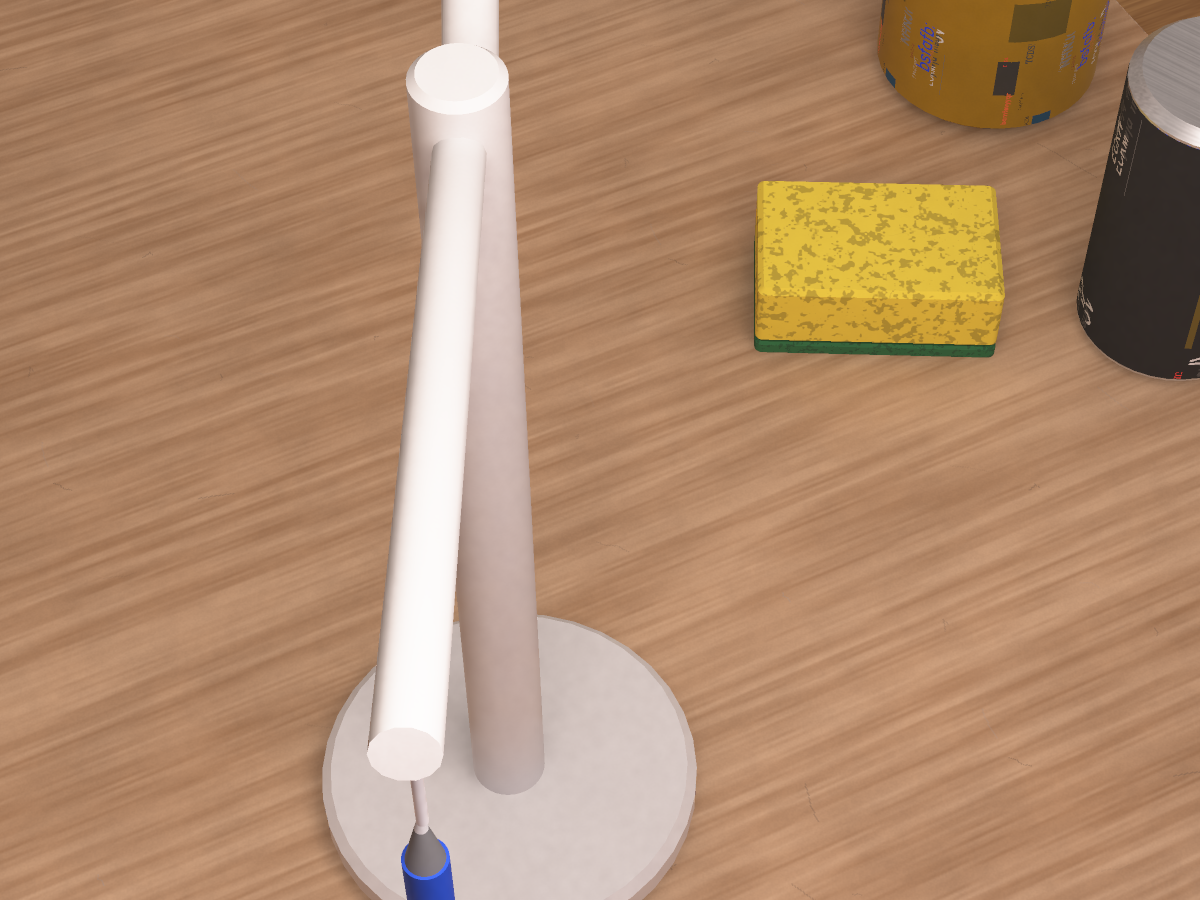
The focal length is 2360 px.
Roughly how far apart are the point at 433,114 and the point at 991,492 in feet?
1.214

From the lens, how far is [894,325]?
849 millimetres

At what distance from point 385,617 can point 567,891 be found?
1.113 feet

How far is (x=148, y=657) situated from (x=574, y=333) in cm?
19.9

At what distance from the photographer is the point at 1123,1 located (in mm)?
2098

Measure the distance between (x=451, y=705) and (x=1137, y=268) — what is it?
280 mm

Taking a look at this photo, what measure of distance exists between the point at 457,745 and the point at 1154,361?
29.0cm

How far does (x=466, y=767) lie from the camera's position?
0.742m

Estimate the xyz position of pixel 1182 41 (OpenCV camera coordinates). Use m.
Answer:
(0.194, -0.136, 0.787)

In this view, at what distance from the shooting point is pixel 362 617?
79.4 centimetres

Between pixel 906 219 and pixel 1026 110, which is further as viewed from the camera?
pixel 1026 110

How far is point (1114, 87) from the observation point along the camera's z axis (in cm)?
94.9

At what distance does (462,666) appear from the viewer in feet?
2.511

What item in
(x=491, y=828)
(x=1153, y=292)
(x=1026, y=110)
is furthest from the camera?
(x=1026, y=110)

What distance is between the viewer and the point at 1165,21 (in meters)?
2.081

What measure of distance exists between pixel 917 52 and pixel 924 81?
13mm

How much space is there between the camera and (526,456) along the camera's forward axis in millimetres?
615

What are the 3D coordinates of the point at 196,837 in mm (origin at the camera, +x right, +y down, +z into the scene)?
(-127, 122, 743)

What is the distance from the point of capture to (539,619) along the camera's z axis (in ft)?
2.547

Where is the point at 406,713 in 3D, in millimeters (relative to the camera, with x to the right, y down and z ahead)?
(-30, 41, 372)

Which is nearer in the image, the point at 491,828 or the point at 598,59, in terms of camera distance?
the point at 491,828

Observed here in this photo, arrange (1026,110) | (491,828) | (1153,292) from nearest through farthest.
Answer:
(491,828)
(1153,292)
(1026,110)

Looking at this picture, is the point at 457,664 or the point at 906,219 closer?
the point at 457,664
